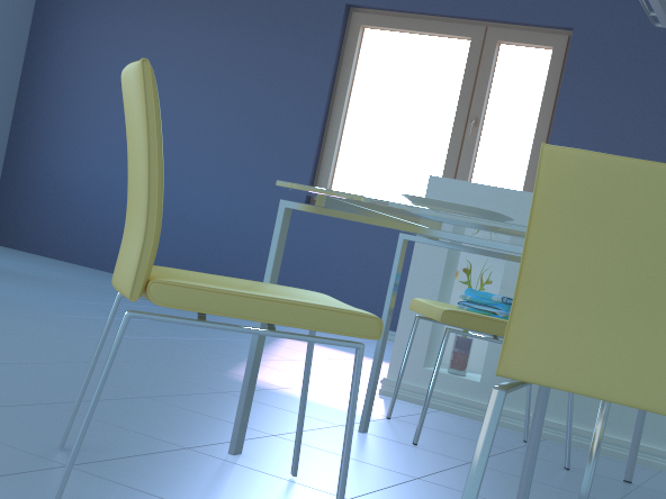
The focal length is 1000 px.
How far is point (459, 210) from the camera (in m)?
2.06
